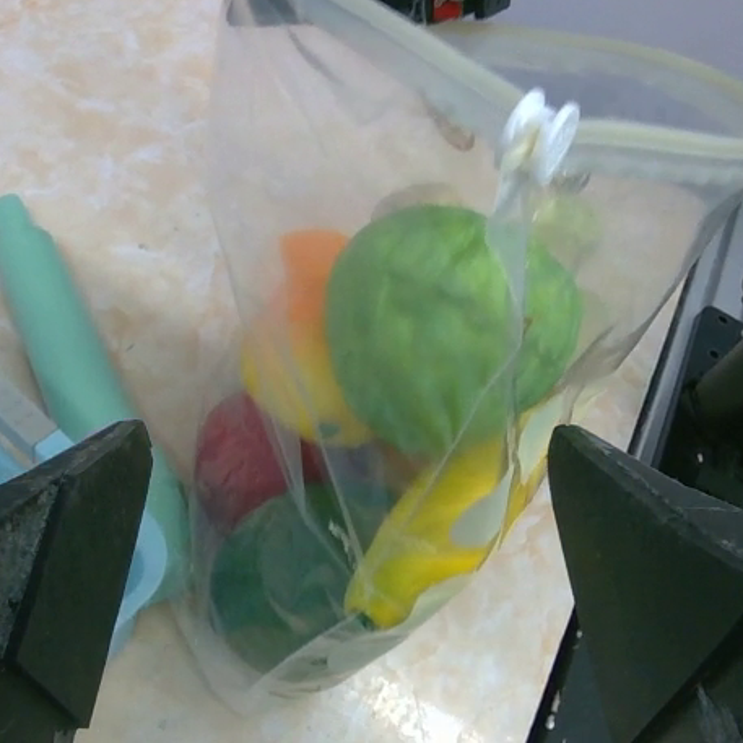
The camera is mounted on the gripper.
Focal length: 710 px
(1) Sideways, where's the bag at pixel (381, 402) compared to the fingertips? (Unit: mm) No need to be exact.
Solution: 10 right
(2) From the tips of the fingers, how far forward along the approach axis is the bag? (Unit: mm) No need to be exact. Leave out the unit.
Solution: 24
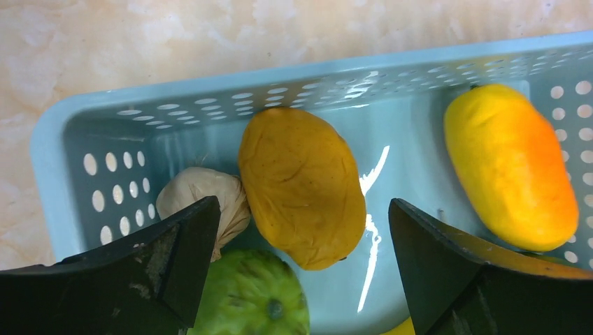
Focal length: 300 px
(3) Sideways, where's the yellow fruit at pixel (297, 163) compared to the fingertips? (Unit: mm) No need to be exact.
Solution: 2 left
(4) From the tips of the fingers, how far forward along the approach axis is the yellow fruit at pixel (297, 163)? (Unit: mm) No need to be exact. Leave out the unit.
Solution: 14
